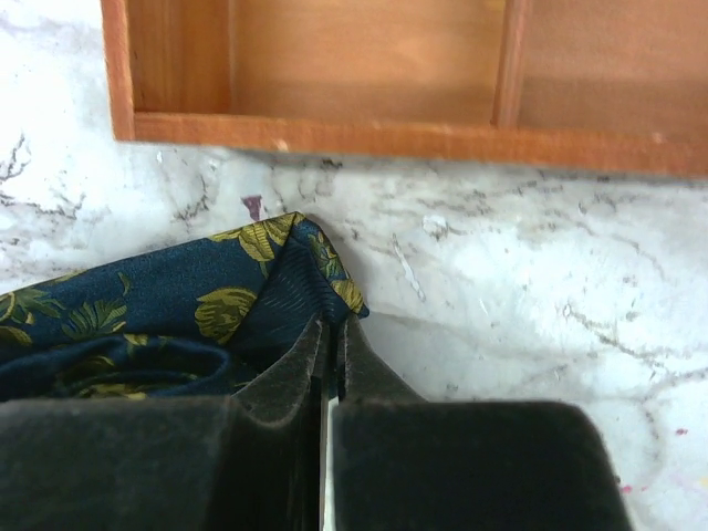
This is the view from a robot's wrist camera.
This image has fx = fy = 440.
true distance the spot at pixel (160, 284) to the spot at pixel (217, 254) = 20 mm
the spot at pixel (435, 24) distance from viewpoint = 120 mm
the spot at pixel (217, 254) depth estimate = 137 mm
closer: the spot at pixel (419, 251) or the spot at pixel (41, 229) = The spot at pixel (419, 251)
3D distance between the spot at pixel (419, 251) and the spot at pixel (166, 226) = 93 mm
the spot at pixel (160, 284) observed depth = 136 mm
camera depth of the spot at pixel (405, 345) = 149 mm
